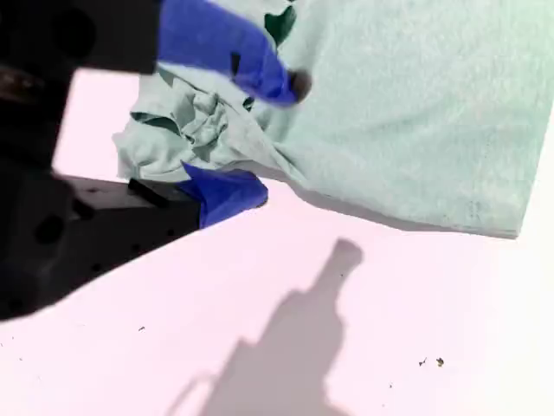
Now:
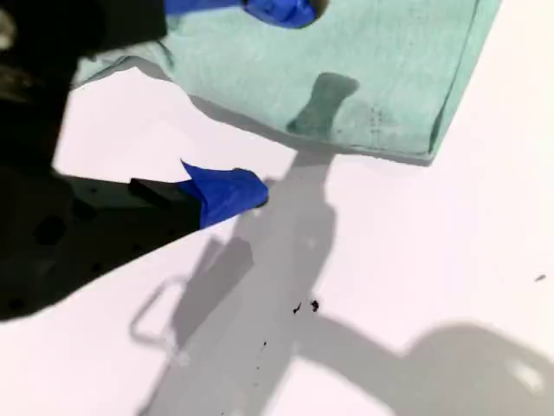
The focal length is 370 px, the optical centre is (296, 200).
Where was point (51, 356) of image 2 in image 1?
[176, 361]
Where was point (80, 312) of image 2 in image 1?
[206, 324]
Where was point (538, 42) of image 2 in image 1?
out of view
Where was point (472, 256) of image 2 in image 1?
out of view
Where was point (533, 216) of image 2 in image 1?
out of view
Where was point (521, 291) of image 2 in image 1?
out of view
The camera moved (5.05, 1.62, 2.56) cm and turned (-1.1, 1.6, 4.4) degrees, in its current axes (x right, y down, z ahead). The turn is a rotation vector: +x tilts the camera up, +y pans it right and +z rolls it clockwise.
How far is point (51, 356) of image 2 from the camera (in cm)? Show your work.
Same point in image 1: (176, 361)
Lens distortion: too large to triangulate
Estimated depth ≈ 17.7 cm
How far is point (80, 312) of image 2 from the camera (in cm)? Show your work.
Same point in image 1: (206, 324)
Lens distortion: too large to triangulate
Estimated depth ≈ 17.4 cm
